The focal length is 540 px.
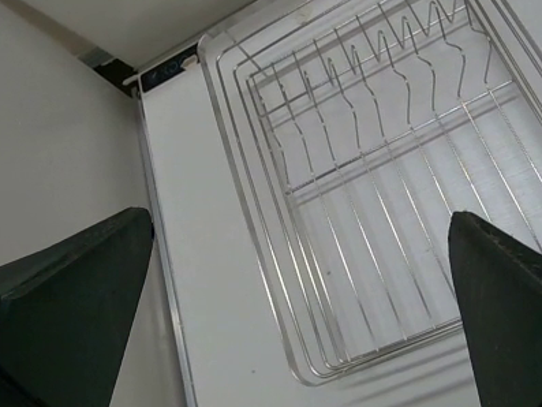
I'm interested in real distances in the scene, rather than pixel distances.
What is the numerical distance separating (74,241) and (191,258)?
56.7cm

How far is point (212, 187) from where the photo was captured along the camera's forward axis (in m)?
0.693

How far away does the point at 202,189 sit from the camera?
2.295ft

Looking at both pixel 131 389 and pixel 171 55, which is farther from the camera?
pixel 171 55

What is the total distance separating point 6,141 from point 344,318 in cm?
39.9

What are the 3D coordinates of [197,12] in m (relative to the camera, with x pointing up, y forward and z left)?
(0.267, 0.742, 0.103)

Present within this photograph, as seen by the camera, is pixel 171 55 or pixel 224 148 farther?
pixel 171 55

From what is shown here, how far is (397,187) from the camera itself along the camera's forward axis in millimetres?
575

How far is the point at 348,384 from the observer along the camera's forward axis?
553 mm

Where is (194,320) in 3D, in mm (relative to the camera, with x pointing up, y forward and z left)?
(-138, 659, 90)

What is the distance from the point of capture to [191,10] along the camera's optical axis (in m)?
0.734

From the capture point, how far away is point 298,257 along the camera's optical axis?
61.0 centimetres

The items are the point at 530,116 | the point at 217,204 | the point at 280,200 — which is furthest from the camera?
the point at 217,204

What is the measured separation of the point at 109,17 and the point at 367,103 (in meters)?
0.364

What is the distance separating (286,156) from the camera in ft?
2.128

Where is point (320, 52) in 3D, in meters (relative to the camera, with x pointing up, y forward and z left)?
(0.189, 0.658, -0.062)

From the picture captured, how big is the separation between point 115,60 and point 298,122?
1.037 feet

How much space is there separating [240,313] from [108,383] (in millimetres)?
509

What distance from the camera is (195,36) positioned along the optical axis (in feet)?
2.543

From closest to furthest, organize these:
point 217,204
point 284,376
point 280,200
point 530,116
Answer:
point 530,116 < point 284,376 < point 280,200 < point 217,204

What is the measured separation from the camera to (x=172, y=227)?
70.6cm

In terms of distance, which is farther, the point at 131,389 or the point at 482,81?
the point at 131,389

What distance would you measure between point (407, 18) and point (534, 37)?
14.7 centimetres
